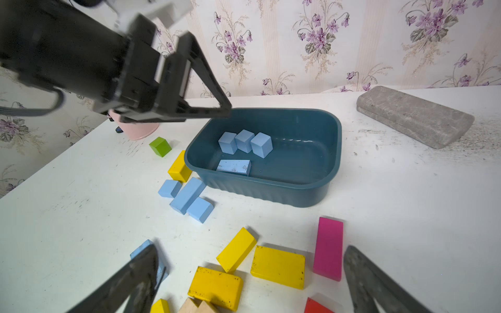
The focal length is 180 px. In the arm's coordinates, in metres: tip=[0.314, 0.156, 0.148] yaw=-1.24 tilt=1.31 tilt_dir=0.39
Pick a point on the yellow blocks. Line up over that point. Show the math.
Yellow blocks: pixel (278, 266)
Where the gripper would land: (281, 309)
Offset right in the image ~ 0.001 m
Offset up in the image ~ 0.034 m
Image right, in the arm's axes = (cos(yaw), sin(yaw)) = (cos(-1.24), sin(-1.24)) = (0.325, -0.946)
Image up, in the arm's axes = (-sin(yaw), cos(yaw)) = (0.946, 0.325)
Move = offset right * image right + offset up * image up = 0.001 * (0.325, -0.946) + 0.034 * (0.946, 0.325) = (0.032, 0.010) m
Target = tip + move = (0.314, 0.156) + (0.032, 0.010) = (0.346, 0.166) m
Length of the move = sqrt(0.032**2 + 0.010**2) = 0.034 m
Lined up already (within 0.02 m)? 0.034 >= 0.02, so no
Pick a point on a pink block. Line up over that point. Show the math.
Pink block: pixel (328, 247)
Where the gripper would land: (281, 309)
Offset right in the image ~ 0.063 m
Offset up in the image ~ 0.050 m
Image right, in the arm's axes = (cos(yaw), sin(yaw)) = (cos(-1.24), sin(-1.24)) = (0.325, -0.946)
Image up, in the arm's axes = (-sin(yaw), cos(yaw)) = (0.946, 0.325)
Move = offset right * image right + offset up * image up = 0.063 * (0.325, -0.946) + 0.050 * (0.946, 0.325) = (0.068, -0.043) m
Target = tip + move = (0.314, 0.156) + (0.068, -0.043) = (0.382, 0.113) m
Length of the move = sqrt(0.068**2 + (-0.043)**2) = 0.080 m
Lined up already (within 0.02 m)? 0.080 >= 0.02, so no
